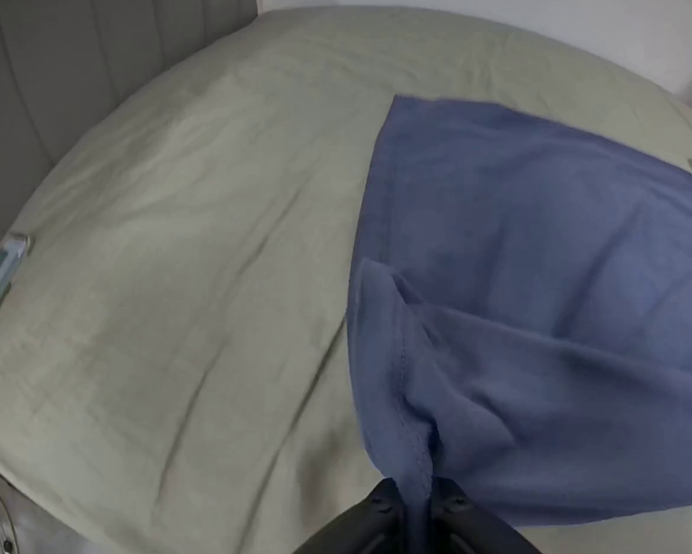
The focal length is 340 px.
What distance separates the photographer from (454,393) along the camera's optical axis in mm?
139

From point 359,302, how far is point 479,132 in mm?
218

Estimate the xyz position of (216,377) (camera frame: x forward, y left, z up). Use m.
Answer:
(0.165, 0.069, -0.049)

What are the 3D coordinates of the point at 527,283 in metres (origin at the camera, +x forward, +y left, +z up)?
(0.185, -0.110, -0.001)

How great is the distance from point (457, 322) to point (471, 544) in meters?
0.123

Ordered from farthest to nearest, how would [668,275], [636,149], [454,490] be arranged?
[636,149], [668,275], [454,490]

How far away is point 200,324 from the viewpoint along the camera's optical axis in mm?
185

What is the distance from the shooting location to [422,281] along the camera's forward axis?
18.6 cm

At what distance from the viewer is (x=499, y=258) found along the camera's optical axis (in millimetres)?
198

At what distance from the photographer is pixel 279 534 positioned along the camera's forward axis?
0.116 meters

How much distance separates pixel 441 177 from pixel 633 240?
0.169 meters

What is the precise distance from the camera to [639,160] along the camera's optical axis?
0.282 metres

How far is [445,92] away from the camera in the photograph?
35.9 cm

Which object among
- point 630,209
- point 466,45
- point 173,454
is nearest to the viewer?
point 173,454

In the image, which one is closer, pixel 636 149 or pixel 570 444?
pixel 570 444

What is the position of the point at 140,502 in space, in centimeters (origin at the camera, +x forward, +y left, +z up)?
(12.6, 11.2, -10.4)

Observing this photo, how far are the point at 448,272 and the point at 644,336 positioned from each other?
0.469 ft

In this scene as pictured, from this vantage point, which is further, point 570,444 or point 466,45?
point 466,45

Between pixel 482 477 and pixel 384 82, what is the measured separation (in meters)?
0.414

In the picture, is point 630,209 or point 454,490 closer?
point 454,490

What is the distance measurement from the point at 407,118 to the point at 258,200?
167 millimetres

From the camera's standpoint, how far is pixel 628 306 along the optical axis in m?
0.172

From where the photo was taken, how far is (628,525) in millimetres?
95
